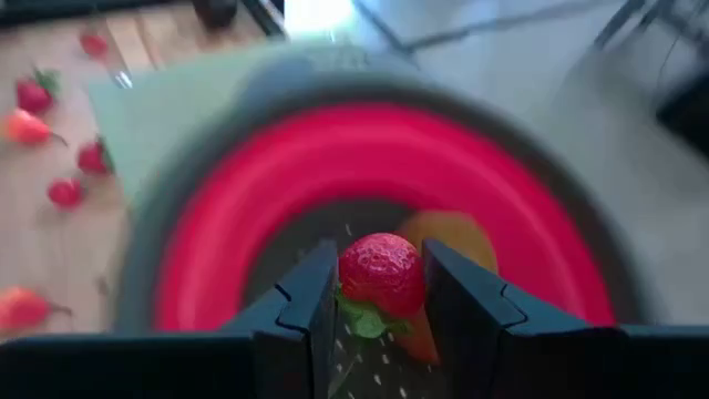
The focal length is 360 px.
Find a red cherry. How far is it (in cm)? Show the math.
Pixel: (64, 192)
Edge pixels: (65, 180), (65, 208)
Apparent size = 208 - 180 = 28 px
True size ~ 2.7 cm
Distance = focal length * true size / apparent size = 360 * 2.7 / 28 = 34.7 cm
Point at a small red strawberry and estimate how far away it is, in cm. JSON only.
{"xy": [36, 89], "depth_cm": 36.9}
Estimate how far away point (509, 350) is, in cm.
5.6
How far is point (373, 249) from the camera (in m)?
0.10
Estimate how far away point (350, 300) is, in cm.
10.4
